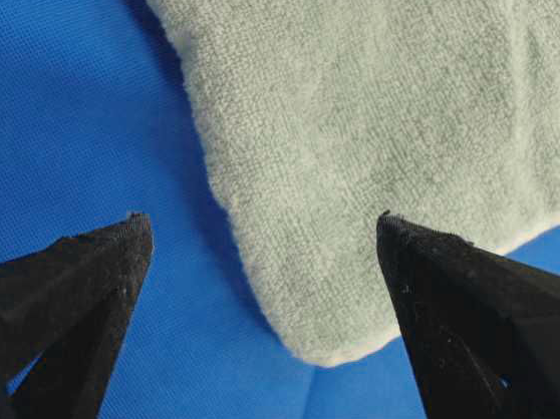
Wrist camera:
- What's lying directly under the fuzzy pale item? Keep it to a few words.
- a blue fabric surface
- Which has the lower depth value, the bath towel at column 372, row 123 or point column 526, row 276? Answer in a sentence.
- Point column 526, row 276 is nearer.
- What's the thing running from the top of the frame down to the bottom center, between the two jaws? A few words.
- a pale terry cloth towel
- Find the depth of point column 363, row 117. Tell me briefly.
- Roughly 25.7 cm from the viewpoint.
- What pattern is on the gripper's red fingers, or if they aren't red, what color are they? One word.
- Black
